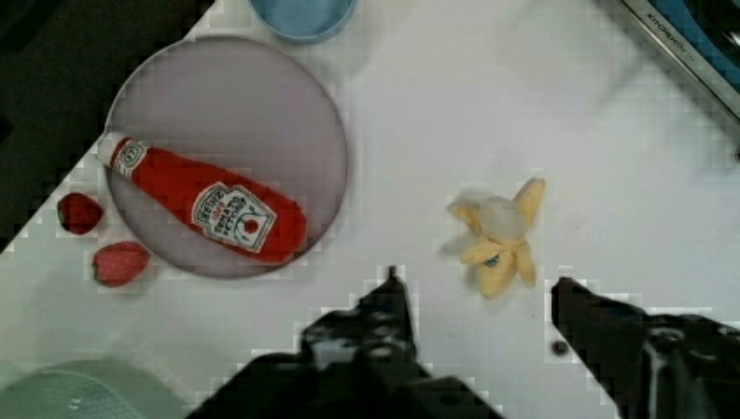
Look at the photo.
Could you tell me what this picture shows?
A view past dark gripper fingers of a white surface with a red Heinz ketchup bottle on a round greyish plate, two red strawberry-like items, a peeled-banana-shaped toy, and parts of a blue bowl and a green container.
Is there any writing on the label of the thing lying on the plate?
Yes, there is.
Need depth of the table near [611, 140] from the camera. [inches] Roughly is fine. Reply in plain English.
Maybe 22 inches.
